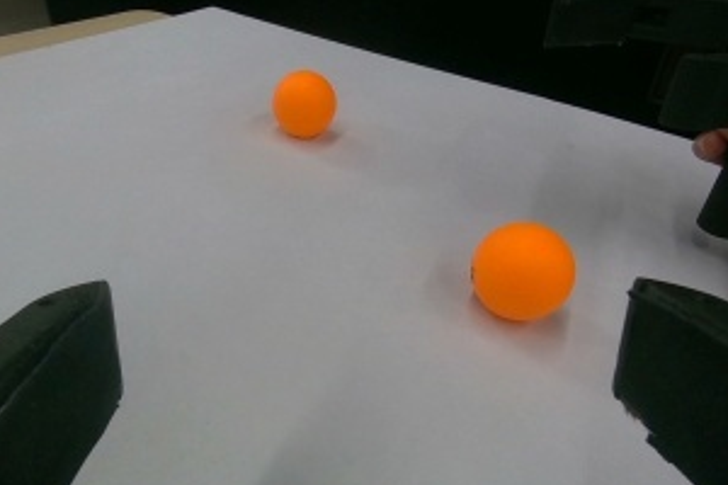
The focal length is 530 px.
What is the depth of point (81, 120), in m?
0.323
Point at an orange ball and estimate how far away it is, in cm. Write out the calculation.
Pixel: (522, 267)
Endpoints: (471, 271), (573, 271)
Apparent size = 573 - 471 = 102 px
Physical size ≈ 3.8 cm
Distance = focal length * physical size / apparent size = 530 * 3.8 / 102 = 19.7 cm
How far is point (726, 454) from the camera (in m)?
0.064
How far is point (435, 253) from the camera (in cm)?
25.6
